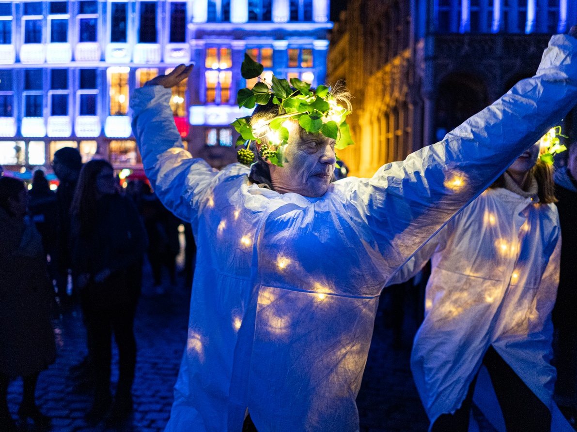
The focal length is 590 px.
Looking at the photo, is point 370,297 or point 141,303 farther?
point 141,303

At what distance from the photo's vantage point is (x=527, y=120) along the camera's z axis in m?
1.60

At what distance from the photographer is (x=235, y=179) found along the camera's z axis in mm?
2204

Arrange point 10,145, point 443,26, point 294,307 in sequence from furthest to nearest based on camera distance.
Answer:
point 443,26
point 10,145
point 294,307

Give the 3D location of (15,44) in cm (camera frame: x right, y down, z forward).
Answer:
(-300, -189, 646)

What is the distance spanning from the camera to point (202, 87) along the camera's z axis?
31.0 meters

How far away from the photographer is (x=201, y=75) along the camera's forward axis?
3084 centimetres

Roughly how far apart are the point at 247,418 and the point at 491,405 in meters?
1.92

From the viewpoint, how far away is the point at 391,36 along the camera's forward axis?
79.9 ft

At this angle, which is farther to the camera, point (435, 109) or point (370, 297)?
point (435, 109)

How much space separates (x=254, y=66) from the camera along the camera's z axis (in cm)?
215

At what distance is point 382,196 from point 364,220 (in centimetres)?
9

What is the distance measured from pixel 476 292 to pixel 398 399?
2169 millimetres

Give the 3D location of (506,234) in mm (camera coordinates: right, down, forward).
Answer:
(1139, 99, 3095)

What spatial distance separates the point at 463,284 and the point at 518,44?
18.6m

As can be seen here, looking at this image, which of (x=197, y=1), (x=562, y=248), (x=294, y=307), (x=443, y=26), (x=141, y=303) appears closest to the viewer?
(x=294, y=307)

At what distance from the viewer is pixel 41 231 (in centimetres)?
752

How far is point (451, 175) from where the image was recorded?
5.33 feet

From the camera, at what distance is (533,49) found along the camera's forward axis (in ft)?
63.5

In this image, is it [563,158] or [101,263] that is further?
[563,158]

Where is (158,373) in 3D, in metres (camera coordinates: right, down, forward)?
(-1.19, 1.45, 5.42)

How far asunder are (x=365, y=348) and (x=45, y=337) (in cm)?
319

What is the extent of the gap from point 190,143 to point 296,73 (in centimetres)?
665
